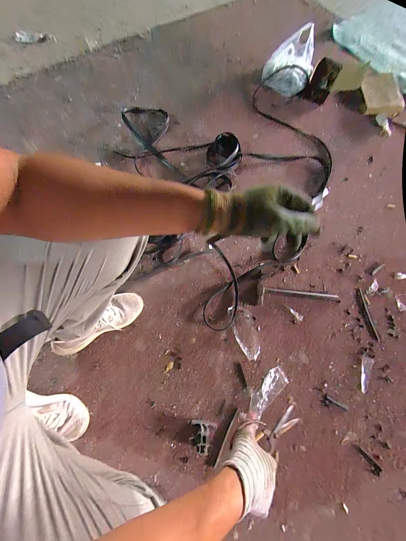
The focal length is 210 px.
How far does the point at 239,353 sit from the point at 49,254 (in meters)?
0.60

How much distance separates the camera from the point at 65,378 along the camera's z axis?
0.64m

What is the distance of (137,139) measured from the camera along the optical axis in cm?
100.4

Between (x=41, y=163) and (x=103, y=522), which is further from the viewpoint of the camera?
(x=103, y=522)

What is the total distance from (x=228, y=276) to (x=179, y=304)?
0.20 metres

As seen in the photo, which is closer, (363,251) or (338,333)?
(338,333)

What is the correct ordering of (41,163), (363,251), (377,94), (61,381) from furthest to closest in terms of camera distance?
(377,94) → (363,251) → (61,381) → (41,163)

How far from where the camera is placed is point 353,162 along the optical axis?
101.4cm

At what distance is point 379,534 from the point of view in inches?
22.49

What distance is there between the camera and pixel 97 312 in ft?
1.76

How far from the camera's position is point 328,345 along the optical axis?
72.4cm

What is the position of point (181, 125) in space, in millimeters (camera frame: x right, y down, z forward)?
(-101, -698, 1027)

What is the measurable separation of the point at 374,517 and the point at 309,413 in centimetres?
28.3

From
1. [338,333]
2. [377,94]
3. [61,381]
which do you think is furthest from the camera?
[377,94]

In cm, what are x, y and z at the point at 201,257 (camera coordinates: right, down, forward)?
(-0.5, -4.7, 78.7)

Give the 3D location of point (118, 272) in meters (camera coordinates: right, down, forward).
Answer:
(-0.144, 0.003, 0.364)

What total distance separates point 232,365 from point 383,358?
20.27 inches

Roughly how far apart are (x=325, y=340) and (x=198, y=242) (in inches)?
22.10

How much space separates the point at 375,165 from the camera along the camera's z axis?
3.325 ft

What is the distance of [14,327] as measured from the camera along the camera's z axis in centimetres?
29.8

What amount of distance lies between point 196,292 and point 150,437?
445 millimetres

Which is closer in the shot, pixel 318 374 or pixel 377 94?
pixel 318 374

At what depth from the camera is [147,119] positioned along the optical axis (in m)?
1.03
